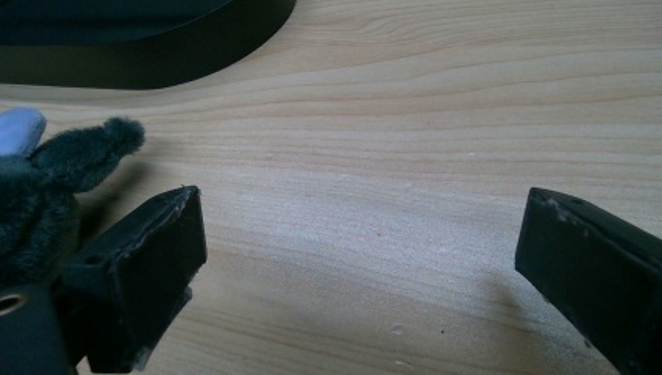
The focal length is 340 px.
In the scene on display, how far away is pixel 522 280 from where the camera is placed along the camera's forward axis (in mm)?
103

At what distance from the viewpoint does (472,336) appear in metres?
0.10

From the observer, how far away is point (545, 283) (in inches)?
3.14

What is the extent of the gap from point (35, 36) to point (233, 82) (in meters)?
0.19

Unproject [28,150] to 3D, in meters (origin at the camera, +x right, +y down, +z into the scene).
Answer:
(-0.107, -0.013, 0.120)

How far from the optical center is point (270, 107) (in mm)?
165

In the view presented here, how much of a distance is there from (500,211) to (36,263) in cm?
15.3

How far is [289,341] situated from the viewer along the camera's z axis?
105mm

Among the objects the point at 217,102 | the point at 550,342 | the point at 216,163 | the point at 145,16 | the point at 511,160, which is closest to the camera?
the point at 550,342

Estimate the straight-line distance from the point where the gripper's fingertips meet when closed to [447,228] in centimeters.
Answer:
3.2

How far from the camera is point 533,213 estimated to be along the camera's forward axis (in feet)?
0.27

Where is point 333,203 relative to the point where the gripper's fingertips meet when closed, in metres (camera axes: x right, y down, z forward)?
(-0.008, 0.000, 0.017)

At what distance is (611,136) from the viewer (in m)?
0.12

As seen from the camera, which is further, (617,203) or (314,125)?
(314,125)

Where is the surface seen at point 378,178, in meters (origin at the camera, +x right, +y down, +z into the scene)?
(0.019, -0.003, 0.132)

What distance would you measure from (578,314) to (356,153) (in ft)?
0.30

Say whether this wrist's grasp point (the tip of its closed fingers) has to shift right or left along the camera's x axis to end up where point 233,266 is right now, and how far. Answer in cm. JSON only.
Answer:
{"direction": "left", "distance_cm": 4.4}

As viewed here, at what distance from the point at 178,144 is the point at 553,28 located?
0.19 metres

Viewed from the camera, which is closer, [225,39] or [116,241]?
[116,241]

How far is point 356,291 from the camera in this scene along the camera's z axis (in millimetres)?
110

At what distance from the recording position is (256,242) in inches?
4.95

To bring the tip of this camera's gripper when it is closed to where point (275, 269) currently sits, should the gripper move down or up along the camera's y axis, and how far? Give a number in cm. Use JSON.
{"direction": "down", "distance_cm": 2.2}

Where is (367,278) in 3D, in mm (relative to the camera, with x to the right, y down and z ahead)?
(12, 30, 111)

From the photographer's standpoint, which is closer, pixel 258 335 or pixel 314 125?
pixel 258 335

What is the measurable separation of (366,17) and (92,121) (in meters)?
0.16

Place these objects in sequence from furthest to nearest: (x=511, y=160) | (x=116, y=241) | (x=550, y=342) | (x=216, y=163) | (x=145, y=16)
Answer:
(x=145, y=16) → (x=216, y=163) → (x=511, y=160) → (x=550, y=342) → (x=116, y=241)

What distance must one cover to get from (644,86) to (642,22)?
0.04 meters
